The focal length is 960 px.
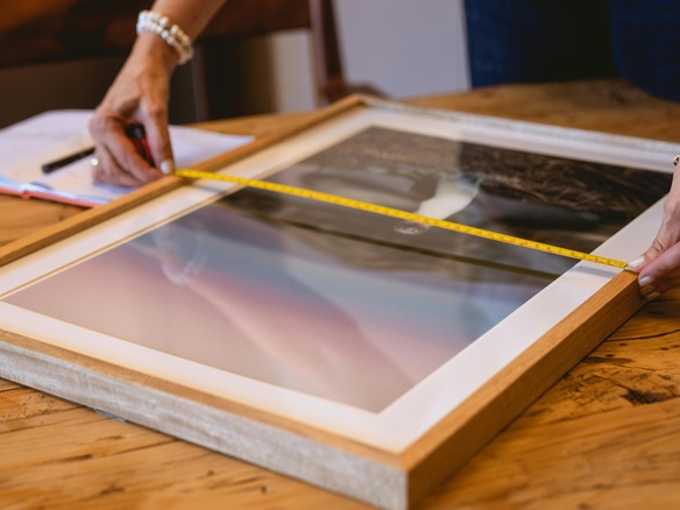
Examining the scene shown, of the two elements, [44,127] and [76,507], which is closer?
[76,507]

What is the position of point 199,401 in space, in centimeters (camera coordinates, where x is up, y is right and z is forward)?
(-11, -11, 72)

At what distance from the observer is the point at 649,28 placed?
61.0 inches

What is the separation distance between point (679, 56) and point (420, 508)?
3.68 feet

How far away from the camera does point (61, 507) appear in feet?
2.25

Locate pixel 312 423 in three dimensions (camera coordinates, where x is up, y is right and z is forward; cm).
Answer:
(-12, -2, 70)

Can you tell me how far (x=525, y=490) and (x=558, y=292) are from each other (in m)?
0.26

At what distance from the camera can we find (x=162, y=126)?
1.31 meters

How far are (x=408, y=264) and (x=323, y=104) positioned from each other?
1.10m

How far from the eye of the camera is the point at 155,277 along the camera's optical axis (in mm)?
950

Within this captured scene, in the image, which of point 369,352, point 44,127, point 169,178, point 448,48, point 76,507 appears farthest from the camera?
point 448,48

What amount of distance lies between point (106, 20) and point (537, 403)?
1322 millimetres

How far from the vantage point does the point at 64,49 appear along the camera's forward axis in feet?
5.93

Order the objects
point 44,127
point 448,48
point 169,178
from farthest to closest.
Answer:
point 448,48 → point 44,127 → point 169,178

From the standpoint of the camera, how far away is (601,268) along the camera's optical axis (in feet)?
3.14

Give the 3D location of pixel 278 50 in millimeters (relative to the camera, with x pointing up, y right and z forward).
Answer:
(723, -217, 3387)

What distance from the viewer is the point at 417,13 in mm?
3069

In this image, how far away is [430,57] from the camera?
10.2 ft

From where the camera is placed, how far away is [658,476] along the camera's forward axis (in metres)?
0.70

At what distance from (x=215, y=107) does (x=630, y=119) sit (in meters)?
2.08

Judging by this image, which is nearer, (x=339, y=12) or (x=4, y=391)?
(x=4, y=391)

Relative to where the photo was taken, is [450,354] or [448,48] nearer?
[450,354]

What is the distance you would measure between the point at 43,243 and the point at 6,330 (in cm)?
19
